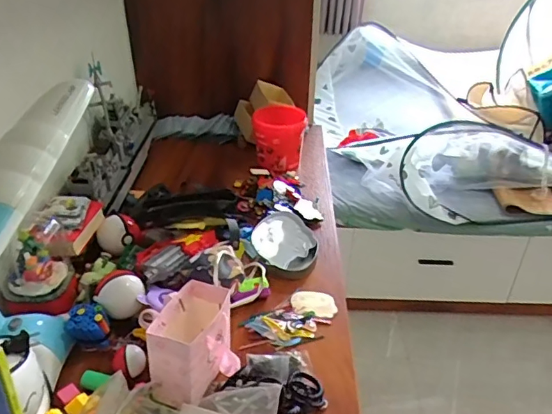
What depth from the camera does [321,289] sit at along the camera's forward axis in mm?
893

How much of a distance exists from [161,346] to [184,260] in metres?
0.222

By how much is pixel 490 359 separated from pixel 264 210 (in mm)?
1283

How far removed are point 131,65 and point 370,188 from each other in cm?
87.8

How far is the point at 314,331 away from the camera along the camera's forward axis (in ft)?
2.603

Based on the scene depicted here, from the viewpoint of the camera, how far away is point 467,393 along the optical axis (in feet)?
6.816

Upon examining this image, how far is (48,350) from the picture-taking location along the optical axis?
2.259 ft

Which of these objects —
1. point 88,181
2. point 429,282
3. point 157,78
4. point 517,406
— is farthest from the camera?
point 517,406

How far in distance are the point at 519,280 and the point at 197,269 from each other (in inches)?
55.47

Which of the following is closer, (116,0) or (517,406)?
(116,0)

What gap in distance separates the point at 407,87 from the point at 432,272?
3.229ft

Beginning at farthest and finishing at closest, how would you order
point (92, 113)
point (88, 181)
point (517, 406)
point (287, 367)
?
1. point (517, 406)
2. point (92, 113)
3. point (88, 181)
4. point (287, 367)

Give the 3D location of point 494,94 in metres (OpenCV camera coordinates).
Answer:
(0.867, -0.447, 1.972)

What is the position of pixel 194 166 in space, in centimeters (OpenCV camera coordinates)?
(-21.3, -10.6, 130.0)

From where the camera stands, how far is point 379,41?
2.510 meters

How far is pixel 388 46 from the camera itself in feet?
8.032

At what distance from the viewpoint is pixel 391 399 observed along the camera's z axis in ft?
7.061

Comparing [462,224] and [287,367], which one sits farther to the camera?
[462,224]

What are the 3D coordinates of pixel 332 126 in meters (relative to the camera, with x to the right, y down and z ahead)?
(0.256, -0.366, 2.250)

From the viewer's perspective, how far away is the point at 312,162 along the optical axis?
52.55 inches

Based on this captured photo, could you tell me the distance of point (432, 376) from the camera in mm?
1955

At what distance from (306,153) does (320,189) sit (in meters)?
0.234

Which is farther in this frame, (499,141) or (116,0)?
(499,141)
